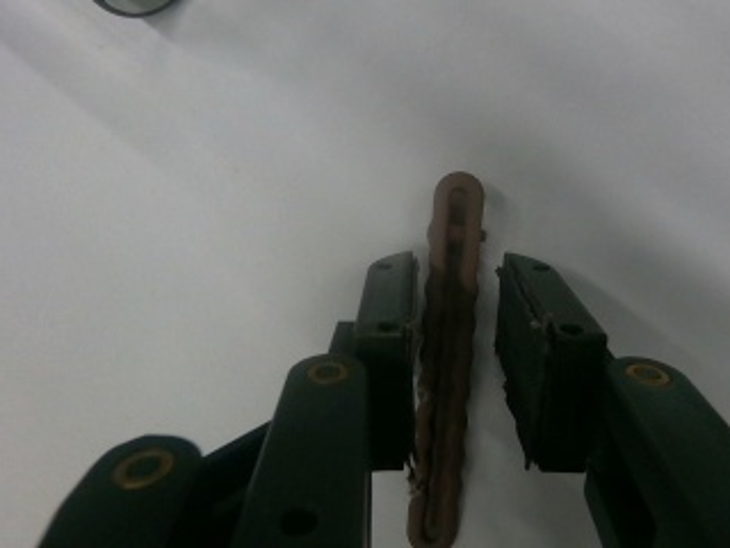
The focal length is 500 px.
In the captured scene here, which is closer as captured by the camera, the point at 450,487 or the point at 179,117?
the point at 450,487

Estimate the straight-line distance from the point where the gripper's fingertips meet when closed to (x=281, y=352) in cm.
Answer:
4.1

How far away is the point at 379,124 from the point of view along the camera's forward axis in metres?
0.119

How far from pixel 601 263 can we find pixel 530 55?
0.052 meters

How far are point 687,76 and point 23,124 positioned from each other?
0.161 m

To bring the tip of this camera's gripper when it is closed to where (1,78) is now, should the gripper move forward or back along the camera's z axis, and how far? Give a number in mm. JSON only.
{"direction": "forward", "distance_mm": 19}

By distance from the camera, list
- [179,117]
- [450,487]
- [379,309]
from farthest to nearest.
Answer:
[179,117], [450,487], [379,309]

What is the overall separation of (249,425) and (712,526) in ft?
0.322

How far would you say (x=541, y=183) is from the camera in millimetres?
114

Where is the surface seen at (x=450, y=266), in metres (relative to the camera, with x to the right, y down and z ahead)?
(0.017, -0.002, 0.096)

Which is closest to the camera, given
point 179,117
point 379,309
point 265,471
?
point 265,471

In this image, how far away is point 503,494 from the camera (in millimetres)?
113

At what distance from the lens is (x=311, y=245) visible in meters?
0.120

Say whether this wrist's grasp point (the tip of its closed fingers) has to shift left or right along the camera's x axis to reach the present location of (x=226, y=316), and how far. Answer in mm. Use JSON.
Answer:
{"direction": "left", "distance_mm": 51}

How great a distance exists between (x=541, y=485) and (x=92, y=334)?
0.113 m

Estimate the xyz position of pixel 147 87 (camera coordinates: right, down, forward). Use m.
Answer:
(-0.053, -0.046, 0.126)

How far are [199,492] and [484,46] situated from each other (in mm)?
109

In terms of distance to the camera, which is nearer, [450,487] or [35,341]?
[450,487]

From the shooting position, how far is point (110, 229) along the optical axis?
0.126 m

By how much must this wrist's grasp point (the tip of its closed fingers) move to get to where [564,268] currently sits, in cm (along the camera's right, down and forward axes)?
(2.8, -0.8, 0.1)

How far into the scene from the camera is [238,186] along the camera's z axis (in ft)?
0.401

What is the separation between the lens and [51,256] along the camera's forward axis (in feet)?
0.418

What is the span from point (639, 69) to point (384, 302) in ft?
0.285

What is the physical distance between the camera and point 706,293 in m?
0.109

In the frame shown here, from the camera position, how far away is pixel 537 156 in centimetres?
11.4

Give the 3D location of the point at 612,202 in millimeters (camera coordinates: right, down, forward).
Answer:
(58, -17, 112)
